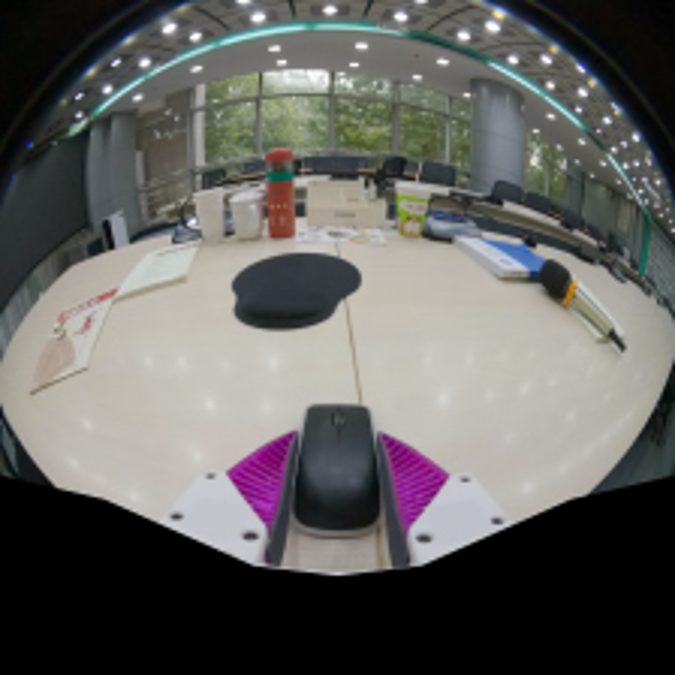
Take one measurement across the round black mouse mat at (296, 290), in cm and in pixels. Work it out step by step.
Physical size ≈ 18.6 cm
Opposite edges: (233, 290), (354, 290)
Apparent size = 354 - 233 = 121 px
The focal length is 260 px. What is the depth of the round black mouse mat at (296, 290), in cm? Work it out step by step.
Depth = focal length * physical size / apparent size = 260 * 18.6 / 121 = 40.0 cm
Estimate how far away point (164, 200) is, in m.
4.05
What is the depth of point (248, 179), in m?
2.86
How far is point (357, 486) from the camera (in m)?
0.12
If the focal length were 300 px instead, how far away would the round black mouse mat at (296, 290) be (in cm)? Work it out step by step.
Depth = focal length * physical size / apparent size = 300 * 18.6 / 121 = 46.1 cm
